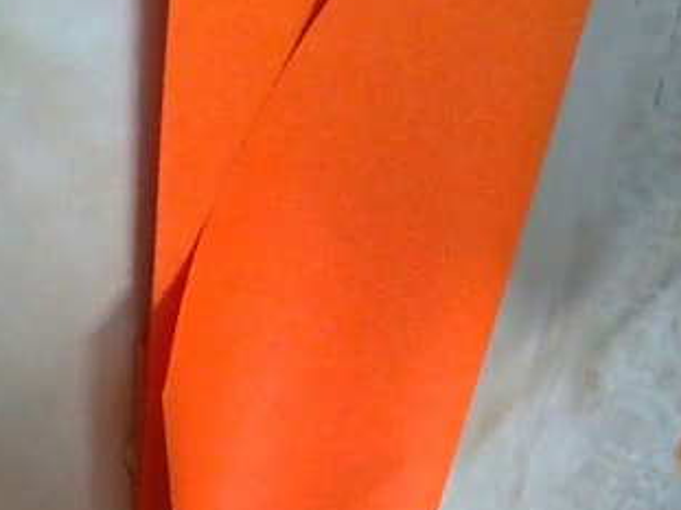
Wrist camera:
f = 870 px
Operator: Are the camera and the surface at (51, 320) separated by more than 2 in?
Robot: Yes.
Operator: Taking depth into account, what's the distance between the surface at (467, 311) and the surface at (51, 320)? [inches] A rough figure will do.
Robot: The distance is about 3 in.
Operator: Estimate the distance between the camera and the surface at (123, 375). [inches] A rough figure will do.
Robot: I'd say 3 in.
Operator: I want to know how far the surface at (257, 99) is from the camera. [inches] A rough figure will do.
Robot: Roughly 3 in from the viewpoint.
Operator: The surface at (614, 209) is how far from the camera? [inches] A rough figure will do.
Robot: Maybe 8 in.
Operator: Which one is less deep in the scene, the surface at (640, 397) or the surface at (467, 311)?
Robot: Looks like the surface at (467, 311).
